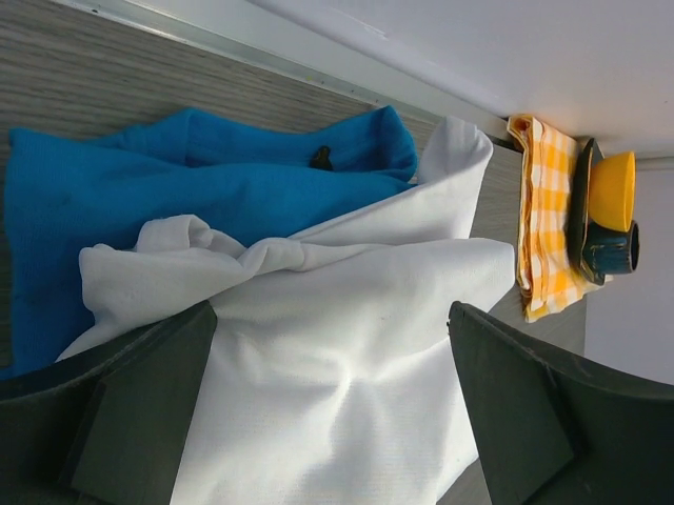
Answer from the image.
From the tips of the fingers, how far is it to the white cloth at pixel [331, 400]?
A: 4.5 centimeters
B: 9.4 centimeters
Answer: A
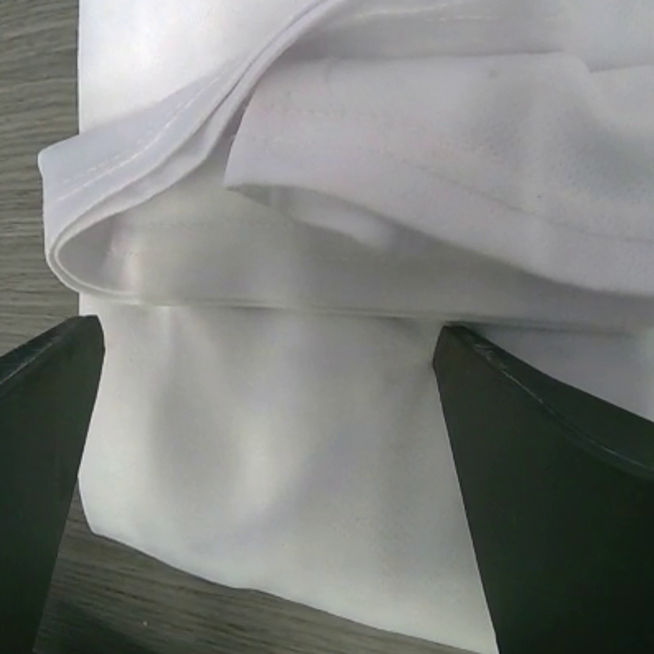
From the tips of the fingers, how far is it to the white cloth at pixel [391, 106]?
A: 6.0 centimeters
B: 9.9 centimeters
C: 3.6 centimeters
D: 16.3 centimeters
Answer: A
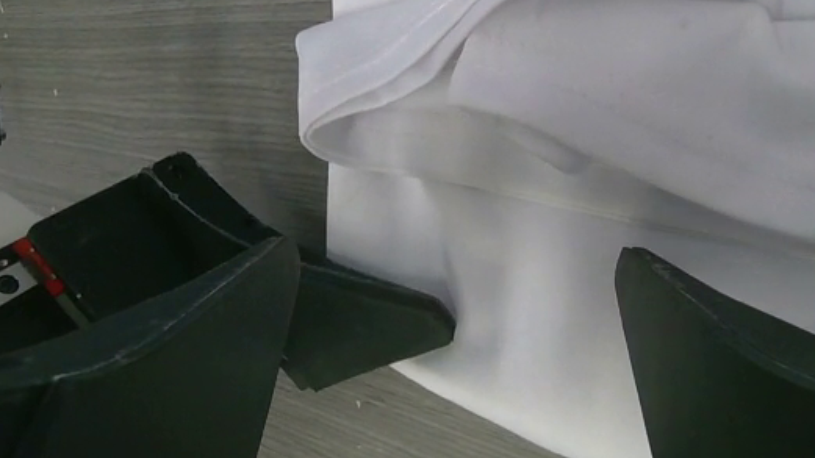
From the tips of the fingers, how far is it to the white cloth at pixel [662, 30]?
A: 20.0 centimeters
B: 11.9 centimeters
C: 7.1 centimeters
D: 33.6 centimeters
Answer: C
